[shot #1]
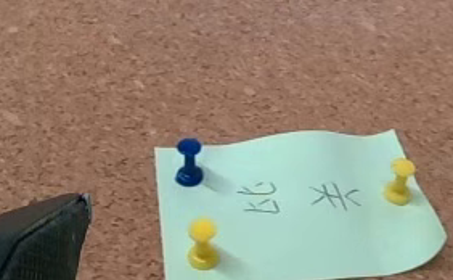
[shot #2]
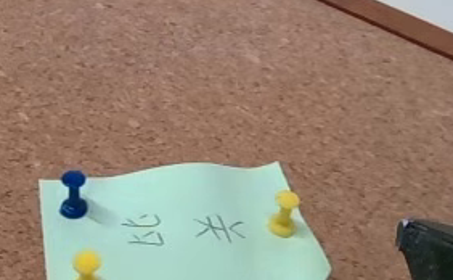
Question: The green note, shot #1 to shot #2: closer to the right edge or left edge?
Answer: left edge

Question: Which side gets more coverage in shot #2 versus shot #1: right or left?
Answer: right

